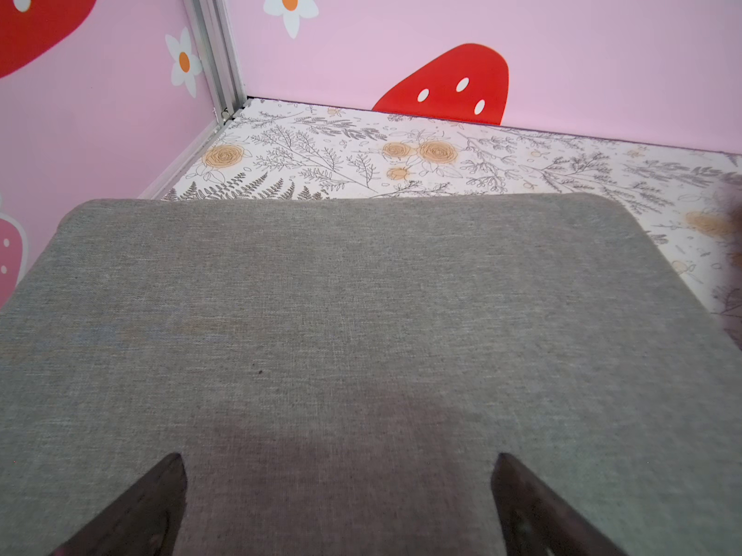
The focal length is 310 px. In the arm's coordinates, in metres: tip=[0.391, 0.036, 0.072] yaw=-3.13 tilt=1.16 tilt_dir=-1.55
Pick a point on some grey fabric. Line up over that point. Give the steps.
Grey fabric: pixel (342, 348)
Going straight down, the gripper lands at: (345, 480)
Gap right in the image ~ -0.001 m
Gap up in the image ~ 0.050 m
Image right, in the arm's axes = (cos(yaw), sin(yaw)) = (cos(-3.13), sin(-3.13)) = (-1.000, -0.012)
Image up, in the arm's axes = (-sin(yaw), cos(yaw)) = (0.012, -1.000)
Move = gap right * image right + gap up * image up = -0.001 * (-1.000, -0.012) + 0.050 * (0.012, -1.000) = (0.002, -0.050) m
Goal = tip + move = (0.391, 0.036) + (0.002, -0.050) = (0.393, -0.014) m
Distance to move = sqrt(0.002**2 + (-0.050)**2) = 0.050 m
Lined up before the move (within 0.02 m)? 0.050 >= 0.02, so no
